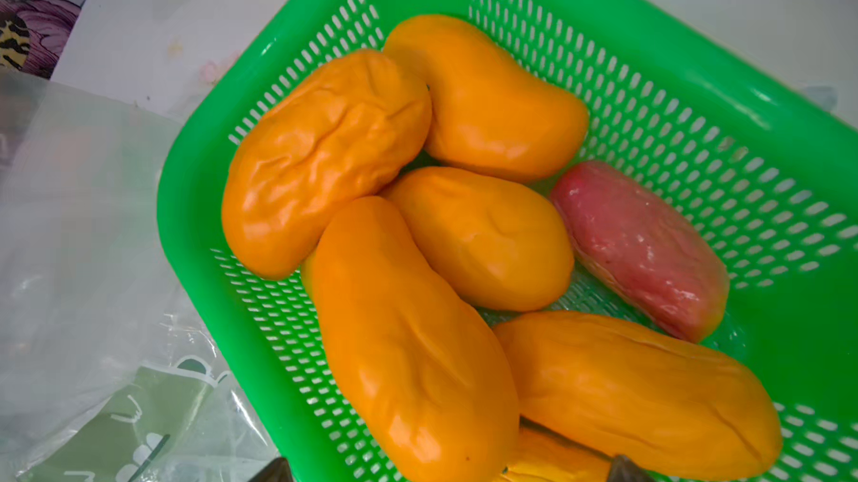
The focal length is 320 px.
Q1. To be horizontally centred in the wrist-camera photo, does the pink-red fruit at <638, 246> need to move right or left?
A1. Left

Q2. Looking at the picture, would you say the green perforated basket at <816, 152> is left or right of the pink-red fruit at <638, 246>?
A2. Right

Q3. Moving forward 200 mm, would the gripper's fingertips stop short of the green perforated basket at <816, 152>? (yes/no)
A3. No

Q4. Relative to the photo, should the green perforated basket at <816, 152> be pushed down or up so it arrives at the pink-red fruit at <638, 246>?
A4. Down

